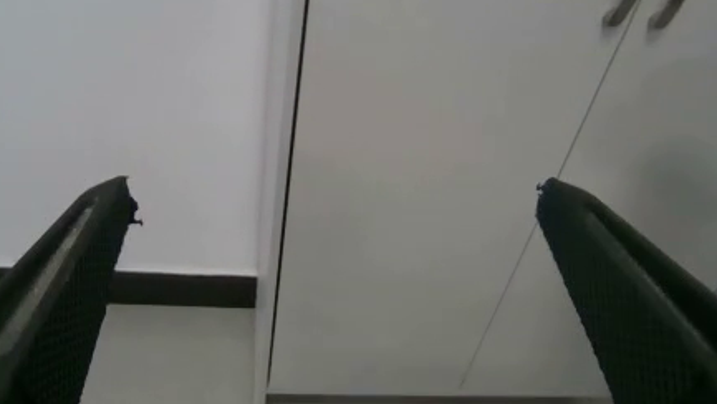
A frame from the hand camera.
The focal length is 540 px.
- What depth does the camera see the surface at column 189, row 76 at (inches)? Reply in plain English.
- The surface at column 189, row 76 lies at roughly 28.3 inches from the camera.
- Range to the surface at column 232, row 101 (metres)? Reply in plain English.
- The z-distance from the camera to the surface at column 232, row 101 is 0.748 metres.
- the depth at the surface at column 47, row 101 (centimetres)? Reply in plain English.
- In this image, the depth of the surface at column 47, row 101 is roughly 70.0 centimetres.
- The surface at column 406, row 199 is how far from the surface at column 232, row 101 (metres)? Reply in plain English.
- Between the surface at column 232, row 101 and the surface at column 406, row 199, the distance is 0.334 metres.
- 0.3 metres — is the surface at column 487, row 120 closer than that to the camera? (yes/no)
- No.
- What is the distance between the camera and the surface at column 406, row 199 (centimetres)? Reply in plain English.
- From the lens, the surface at column 406, row 199 is about 54.3 centimetres away.
